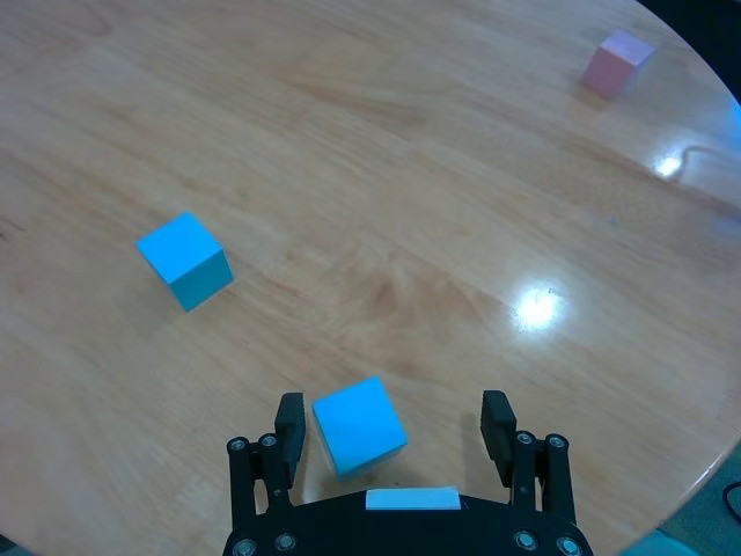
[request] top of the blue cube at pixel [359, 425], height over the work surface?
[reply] Approx. 3.1 centimetres.
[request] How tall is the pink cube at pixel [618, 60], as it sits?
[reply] Approx. 3.1 centimetres.
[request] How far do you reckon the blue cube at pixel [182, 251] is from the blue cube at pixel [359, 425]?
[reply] Approx. 11.5 centimetres.
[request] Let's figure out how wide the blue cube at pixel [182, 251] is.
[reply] Approx. 3.1 centimetres.
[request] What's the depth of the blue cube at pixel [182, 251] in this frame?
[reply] Approx. 21.4 centimetres.
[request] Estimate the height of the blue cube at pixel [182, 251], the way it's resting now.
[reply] Approx. 3.1 centimetres.
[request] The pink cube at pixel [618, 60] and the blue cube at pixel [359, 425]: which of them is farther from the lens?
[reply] The pink cube.
